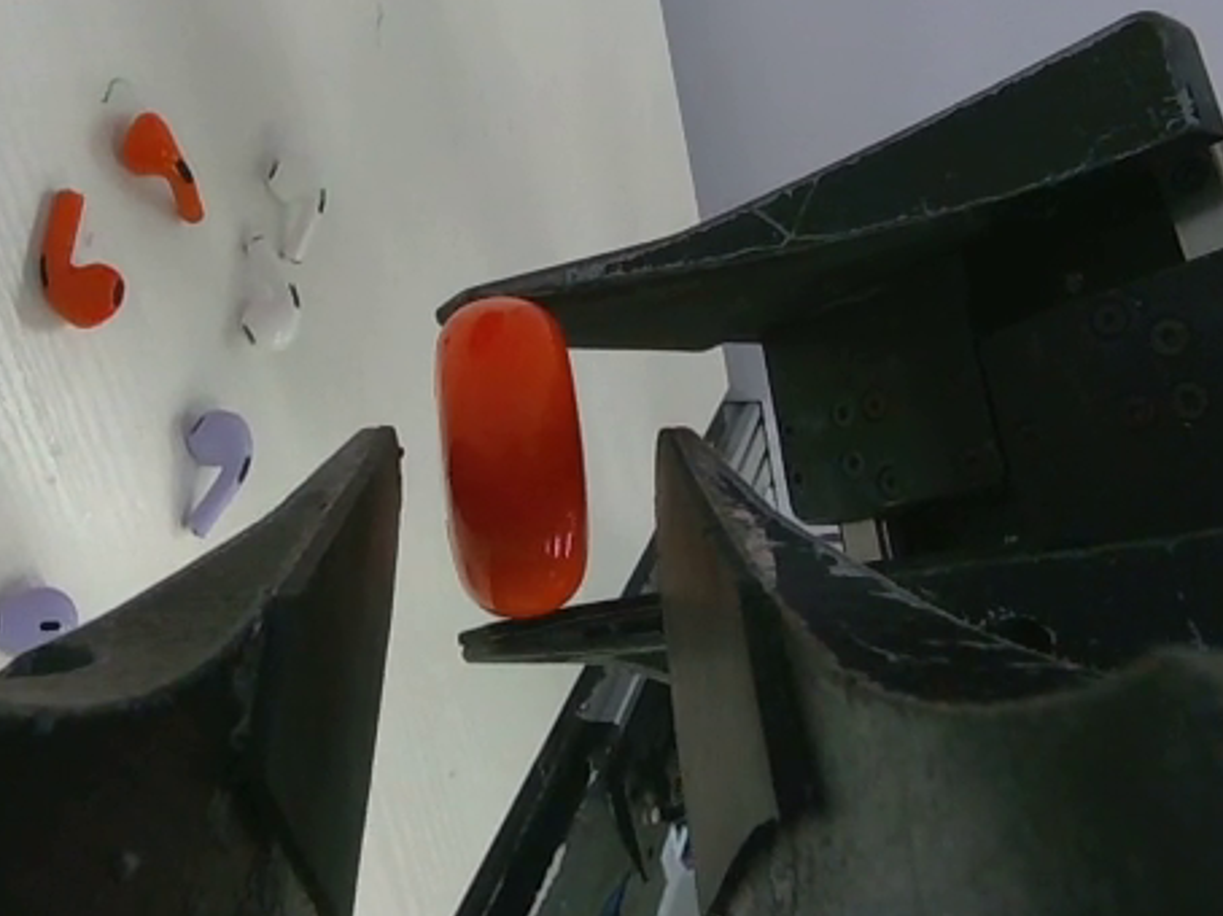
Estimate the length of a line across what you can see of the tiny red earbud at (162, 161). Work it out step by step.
Physical span ≈ 2.6 cm
Edges: (130, 129), (201, 199)
Apparent span = sqrt((201 - 130)^2 + (199 - 129)^2) = 100 px
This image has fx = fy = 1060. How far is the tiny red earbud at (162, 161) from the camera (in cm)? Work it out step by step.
Depth = focal length * physical span / apparent span = 1060 * 2.6 / 100 = 27.6 cm
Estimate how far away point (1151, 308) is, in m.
0.157
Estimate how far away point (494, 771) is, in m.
0.414
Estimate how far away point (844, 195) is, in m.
0.170
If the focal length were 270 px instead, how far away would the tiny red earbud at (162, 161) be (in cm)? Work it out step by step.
Depth = focal length * physical span / apparent span = 270 * 2.6 / 100 = 7.0 cm
